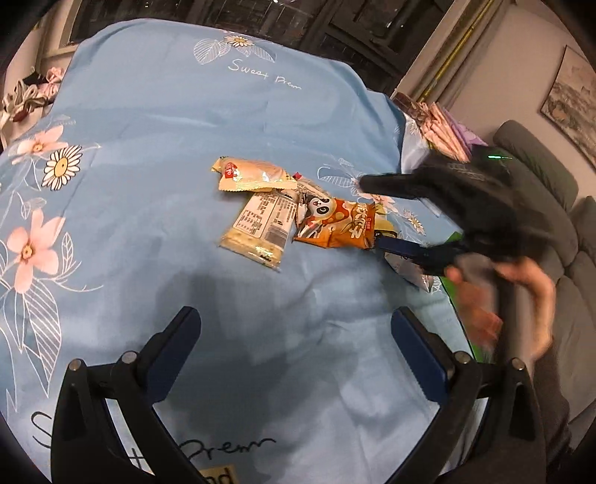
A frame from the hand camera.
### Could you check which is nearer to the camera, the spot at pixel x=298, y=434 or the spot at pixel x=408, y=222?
spot at pixel x=298, y=434

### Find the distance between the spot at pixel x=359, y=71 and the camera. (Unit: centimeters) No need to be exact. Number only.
107

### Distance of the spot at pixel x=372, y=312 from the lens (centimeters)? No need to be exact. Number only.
22

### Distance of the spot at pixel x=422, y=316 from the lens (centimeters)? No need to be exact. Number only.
25

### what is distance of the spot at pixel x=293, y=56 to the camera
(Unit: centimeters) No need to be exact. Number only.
42

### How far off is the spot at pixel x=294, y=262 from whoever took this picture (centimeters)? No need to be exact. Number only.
22

